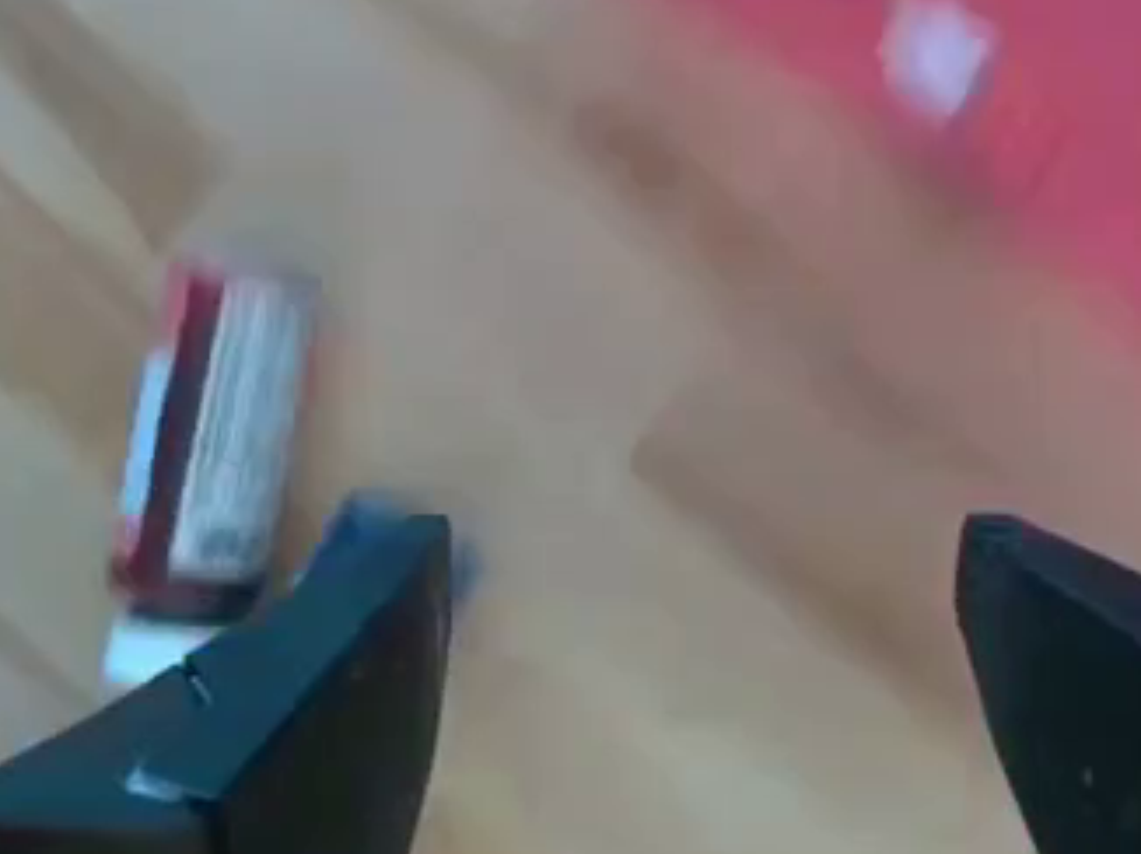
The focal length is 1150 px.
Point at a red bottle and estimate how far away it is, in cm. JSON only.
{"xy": [215, 442], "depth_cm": 25.6}
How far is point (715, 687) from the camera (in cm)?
26.4
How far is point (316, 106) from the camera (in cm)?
29.6
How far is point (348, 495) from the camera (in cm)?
28.3
